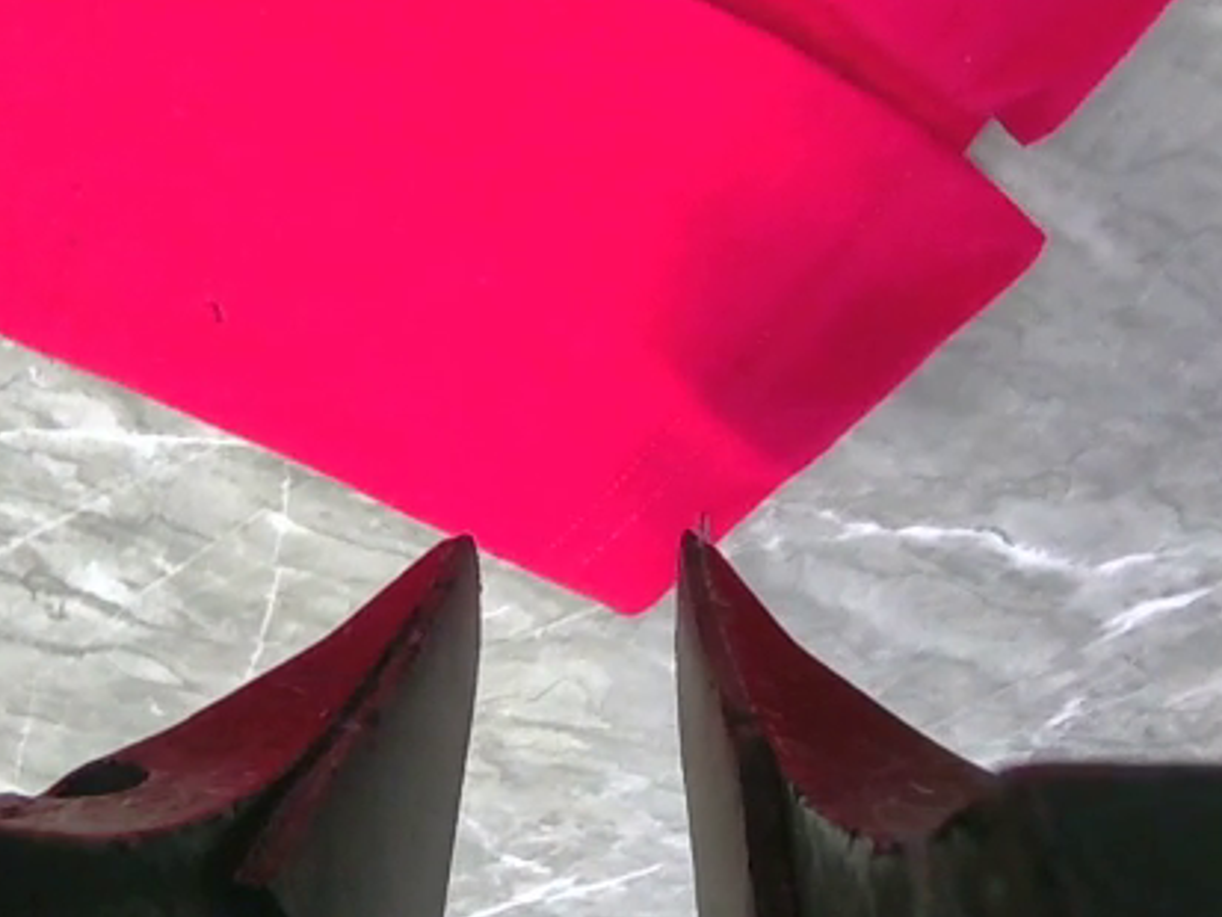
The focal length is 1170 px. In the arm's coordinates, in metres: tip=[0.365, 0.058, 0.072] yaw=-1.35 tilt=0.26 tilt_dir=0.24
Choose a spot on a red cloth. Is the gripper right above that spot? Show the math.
Red cloth: at (468, 105)
Spot straight below the gripper: (586, 366)
Error right in the image ~ -0.016 m
Error up in the image ~ 0.042 m
Image right, in the arm's axes = (cos(yaw), sin(yaw)) = (cos(-1.35), sin(-1.35)) = (0.219, -0.976)
Image up, in the arm's axes = (-sin(yaw), cos(yaw)) = (0.976, 0.219)
Move = error right * image right + error up * image up = -0.016 * (0.219, -0.976) + 0.042 * (0.976, 0.219) = (0.037, 0.025) m
Target = tip + move = (0.365, 0.058) + (0.037, 0.025) = (0.402, 0.083) m
Distance to move = sqrt(0.037**2 + 0.025**2) = 0.045 m
Lined up (within 0.02 m)? 0.045 >= 0.02, so no
